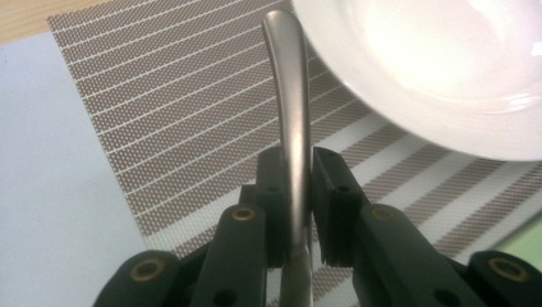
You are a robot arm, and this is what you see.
Q: What distance is the point at x=111, y=147 from the camera at? Roughly is fine.
A: 15 cm
Q: Relative to the camera, is the point at x=299, y=50 nearer than the point at x=211, y=113?
A: yes
Q: Quick check: how far is the curved brushed-metal utensil handle at x=289, y=96 from the point at x=55, y=78? Roughly is fine. (Use "skip" if it's out of view.)
A: 15 cm
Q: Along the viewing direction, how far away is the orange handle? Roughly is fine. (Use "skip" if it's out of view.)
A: skip
